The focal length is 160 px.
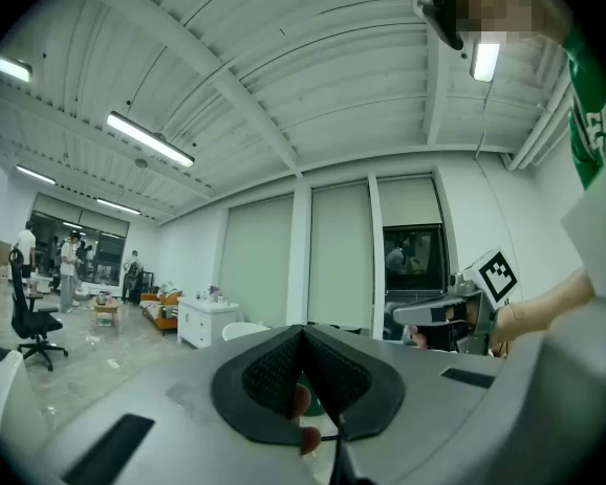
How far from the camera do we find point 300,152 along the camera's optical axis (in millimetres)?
2010

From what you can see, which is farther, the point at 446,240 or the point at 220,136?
the point at 220,136

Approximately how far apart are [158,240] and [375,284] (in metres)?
6.24

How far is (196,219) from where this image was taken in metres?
3.30

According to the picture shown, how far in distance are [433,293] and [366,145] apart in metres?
1.88

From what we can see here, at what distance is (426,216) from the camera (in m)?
1.59

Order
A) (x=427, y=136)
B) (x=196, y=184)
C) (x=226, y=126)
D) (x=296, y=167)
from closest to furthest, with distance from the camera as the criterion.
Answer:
(x=427, y=136) → (x=226, y=126) → (x=296, y=167) → (x=196, y=184)

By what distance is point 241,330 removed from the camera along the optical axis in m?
1.64

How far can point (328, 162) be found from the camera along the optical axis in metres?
1.92

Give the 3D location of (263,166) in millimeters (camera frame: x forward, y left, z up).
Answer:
(2274, 597, 1182)

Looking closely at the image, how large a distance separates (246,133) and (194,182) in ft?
5.17

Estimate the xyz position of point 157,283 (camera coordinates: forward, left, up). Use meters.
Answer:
(3.658, 4.366, -1.196)

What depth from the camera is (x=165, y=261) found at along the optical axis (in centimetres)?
367.8

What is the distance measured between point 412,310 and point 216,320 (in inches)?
89.28

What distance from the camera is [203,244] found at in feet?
9.55

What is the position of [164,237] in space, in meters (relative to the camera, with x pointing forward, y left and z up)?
(4.095, 4.438, 0.210)

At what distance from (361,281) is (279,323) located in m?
1.24

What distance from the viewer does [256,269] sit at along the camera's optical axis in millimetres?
2404

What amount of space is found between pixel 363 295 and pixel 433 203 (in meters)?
1.39

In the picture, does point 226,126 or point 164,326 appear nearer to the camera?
point 226,126

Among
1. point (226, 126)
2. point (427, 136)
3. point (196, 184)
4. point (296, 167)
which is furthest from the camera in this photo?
point (196, 184)

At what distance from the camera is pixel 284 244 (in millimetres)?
2301

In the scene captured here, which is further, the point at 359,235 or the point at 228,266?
the point at 228,266
